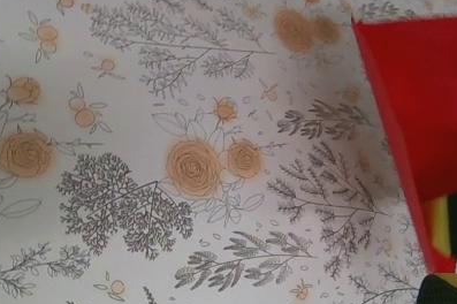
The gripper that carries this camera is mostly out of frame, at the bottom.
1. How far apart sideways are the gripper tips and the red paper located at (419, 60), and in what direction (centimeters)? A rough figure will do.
14 cm to the right
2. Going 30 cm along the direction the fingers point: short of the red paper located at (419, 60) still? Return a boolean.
False
